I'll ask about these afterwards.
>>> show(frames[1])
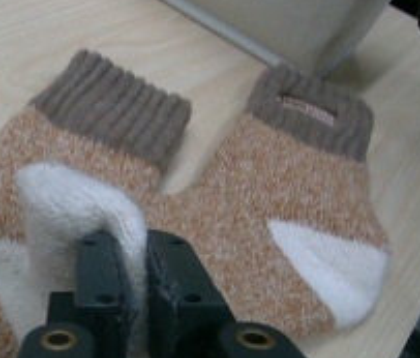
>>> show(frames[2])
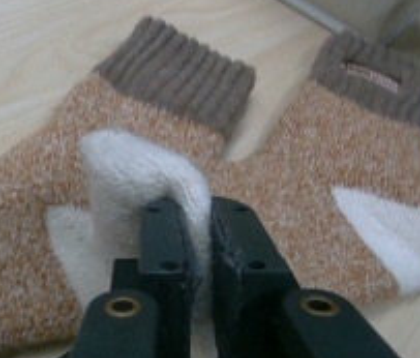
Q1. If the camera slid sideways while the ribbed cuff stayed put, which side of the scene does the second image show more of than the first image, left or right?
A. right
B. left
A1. B. left

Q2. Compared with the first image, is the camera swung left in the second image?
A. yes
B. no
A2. A. yes

